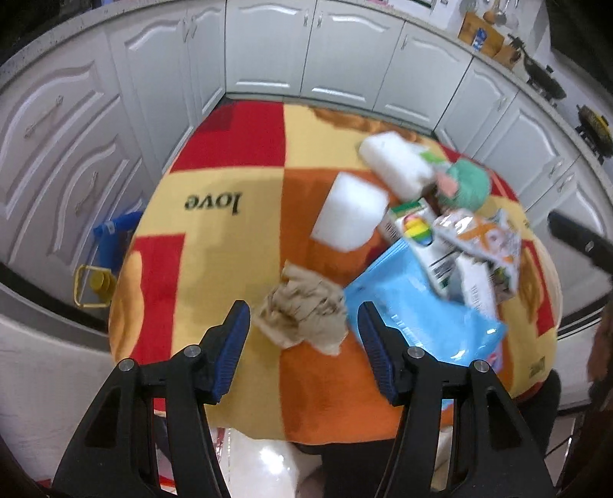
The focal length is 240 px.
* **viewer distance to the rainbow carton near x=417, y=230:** 18.4 cm
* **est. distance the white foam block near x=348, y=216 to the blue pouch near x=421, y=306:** 7.9 cm
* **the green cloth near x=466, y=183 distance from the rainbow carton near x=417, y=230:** 7.1 cm
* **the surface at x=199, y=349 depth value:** 7.4 cm
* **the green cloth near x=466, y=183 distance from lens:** 17.6 cm
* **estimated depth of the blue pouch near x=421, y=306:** 14.0 cm
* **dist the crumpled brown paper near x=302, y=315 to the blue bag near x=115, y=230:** 50.0 cm
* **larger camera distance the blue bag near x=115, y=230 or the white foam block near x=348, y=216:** The blue bag
